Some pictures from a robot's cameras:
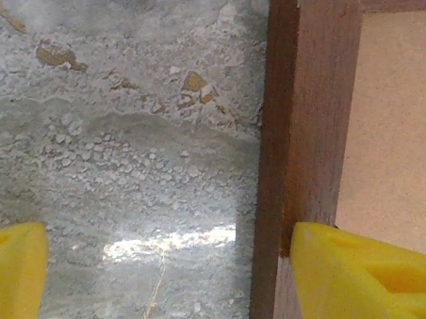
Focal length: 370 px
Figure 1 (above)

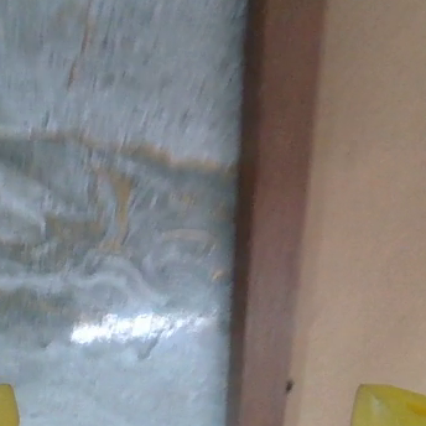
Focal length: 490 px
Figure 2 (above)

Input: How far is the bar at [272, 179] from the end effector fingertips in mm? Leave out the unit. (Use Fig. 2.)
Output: 68
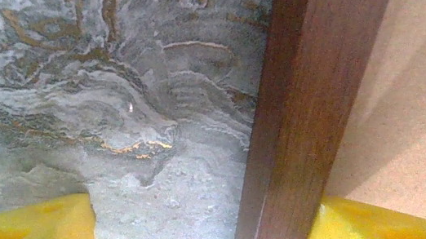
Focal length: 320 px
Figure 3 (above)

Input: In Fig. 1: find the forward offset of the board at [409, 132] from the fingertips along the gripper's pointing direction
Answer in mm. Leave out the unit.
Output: 22
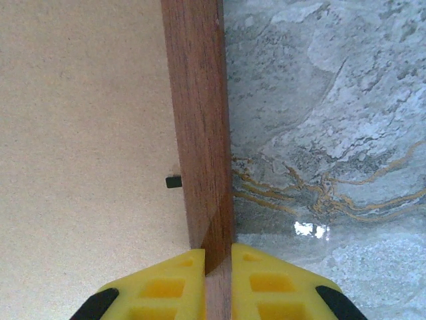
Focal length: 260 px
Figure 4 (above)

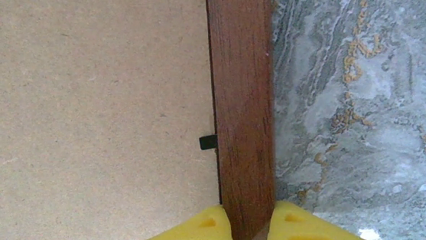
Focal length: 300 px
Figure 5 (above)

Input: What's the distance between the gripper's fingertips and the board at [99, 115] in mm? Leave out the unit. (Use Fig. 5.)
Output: 62
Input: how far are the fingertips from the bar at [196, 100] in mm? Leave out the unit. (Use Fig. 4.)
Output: 56
